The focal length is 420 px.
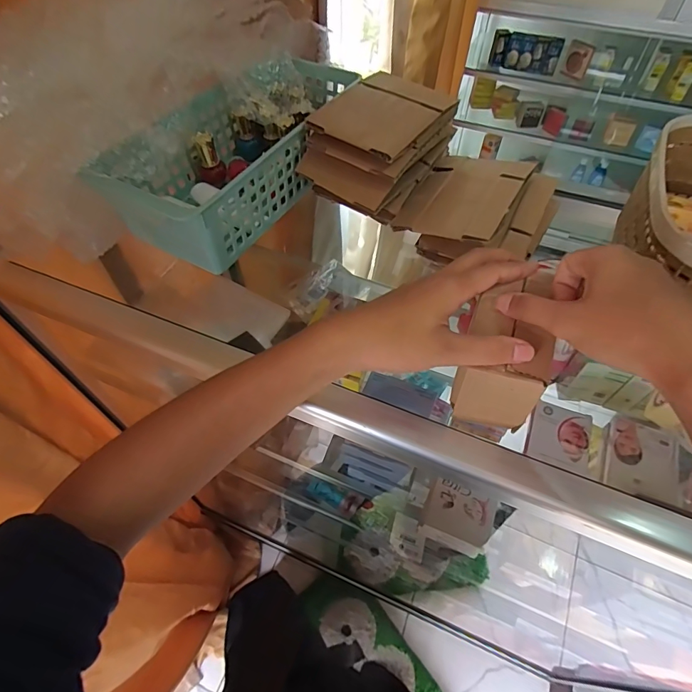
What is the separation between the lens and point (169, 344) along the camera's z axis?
748 millimetres

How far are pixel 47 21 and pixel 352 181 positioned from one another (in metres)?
0.315

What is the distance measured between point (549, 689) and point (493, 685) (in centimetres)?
13.1

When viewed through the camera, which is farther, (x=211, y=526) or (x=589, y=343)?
(x=211, y=526)

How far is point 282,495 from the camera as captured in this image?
1.123 m

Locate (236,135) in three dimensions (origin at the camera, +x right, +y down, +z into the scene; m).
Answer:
(-0.134, -0.258, 0.516)

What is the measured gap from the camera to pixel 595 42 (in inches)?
55.13

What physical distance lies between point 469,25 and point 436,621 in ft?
5.477

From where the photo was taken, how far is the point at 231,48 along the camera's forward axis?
47.9 centimetres

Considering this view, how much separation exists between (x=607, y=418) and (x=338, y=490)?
41.5cm

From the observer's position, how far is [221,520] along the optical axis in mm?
1150

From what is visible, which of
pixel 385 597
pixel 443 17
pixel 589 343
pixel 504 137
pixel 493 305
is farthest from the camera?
pixel 504 137

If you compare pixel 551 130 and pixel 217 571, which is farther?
pixel 551 130

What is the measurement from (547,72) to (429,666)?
1.908 m

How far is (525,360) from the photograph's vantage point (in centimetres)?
26.1

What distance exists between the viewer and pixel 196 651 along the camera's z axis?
983 millimetres

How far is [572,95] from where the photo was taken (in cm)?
152.3

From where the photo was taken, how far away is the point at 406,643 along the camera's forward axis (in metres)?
1.081

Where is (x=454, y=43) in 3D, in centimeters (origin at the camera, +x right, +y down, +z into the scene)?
(29.6, -82.5, 114.7)

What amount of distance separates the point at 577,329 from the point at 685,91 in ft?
5.549

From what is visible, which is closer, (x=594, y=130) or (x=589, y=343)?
(x=589, y=343)

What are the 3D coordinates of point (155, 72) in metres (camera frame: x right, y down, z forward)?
(-0.198, -0.285, 0.438)

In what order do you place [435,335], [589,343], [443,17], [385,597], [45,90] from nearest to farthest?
1. [589,343]
2. [435,335]
3. [45,90]
4. [443,17]
5. [385,597]
